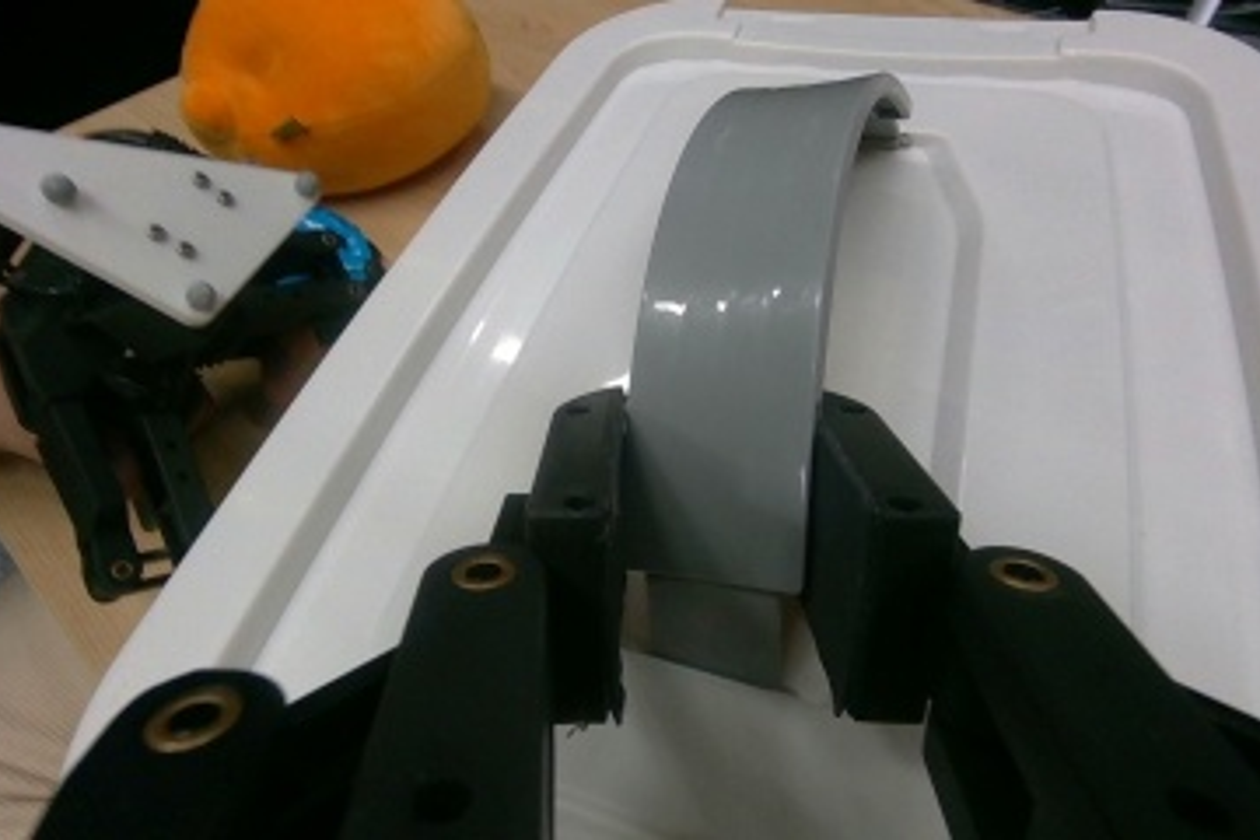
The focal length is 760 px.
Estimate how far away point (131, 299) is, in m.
0.204
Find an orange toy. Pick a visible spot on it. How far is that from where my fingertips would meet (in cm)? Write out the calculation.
Where the fingertips would meet: at (692, 463), depth ≈ 11.2 cm
Orange toy: at (337, 85), depth ≈ 33.6 cm
Ahead = object depth - fingertip depth = 33.6 - 11.2 = 22.4 cm
Right of the fingertips ≈ -13.9 cm
Down from the fingertips ≈ -15.4 cm
Distance = √(ahead² + right² + down²) = √(22.4² + (-13.9)² + (-15.4)²) = 30.5 cm
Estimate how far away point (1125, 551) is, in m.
0.100
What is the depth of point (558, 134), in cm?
18.8
